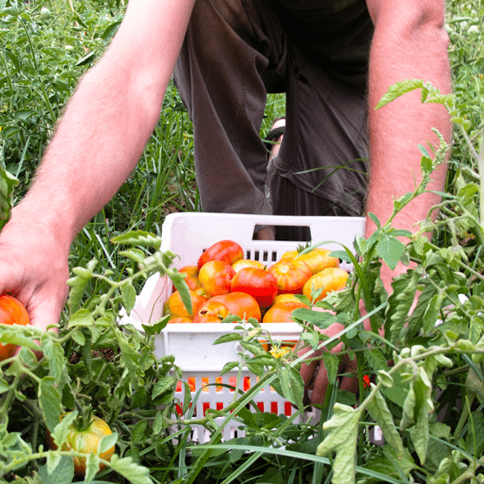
From this vantage point, how far off is the ripening tomato at (228, 308)?
~1.132 m
What size is the ripening tomato at (228, 308) along its longest edge?
~0.088 m
